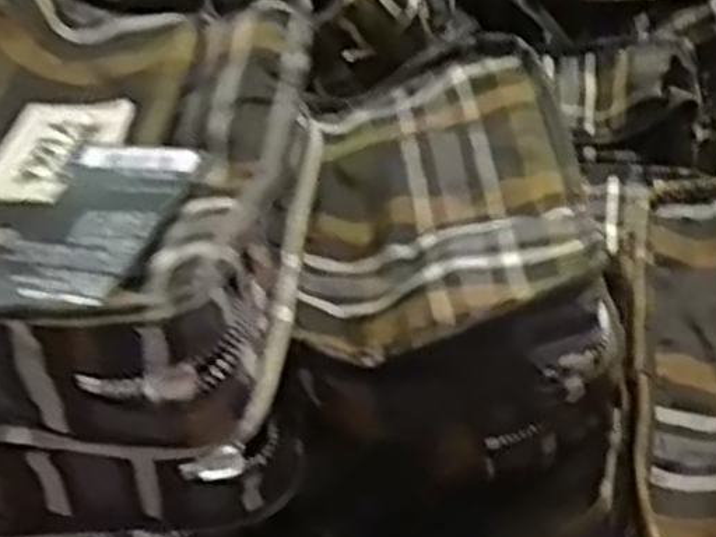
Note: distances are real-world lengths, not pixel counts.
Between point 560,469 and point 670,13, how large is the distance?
15.38 inches

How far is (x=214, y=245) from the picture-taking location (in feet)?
1.01

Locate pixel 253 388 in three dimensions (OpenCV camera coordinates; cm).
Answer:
(-3.0, 3.7, 33.3)

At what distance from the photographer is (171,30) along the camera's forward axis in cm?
40.2

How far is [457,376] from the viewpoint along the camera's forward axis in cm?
35.5

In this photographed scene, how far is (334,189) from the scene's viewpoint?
0.45m

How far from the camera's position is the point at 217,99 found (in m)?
0.37

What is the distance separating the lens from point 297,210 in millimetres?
394

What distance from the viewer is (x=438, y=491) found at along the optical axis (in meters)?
0.40

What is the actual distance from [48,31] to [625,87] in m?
0.34

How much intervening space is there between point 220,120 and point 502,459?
15.9 centimetres

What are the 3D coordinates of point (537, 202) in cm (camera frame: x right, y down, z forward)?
(7.2, -2.7, 41.1)

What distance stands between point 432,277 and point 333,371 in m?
0.05

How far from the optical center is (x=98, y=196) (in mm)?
336

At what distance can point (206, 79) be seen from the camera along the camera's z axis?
1.240ft

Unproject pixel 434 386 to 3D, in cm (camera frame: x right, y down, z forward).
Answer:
(2.6, 4.0, 35.4)
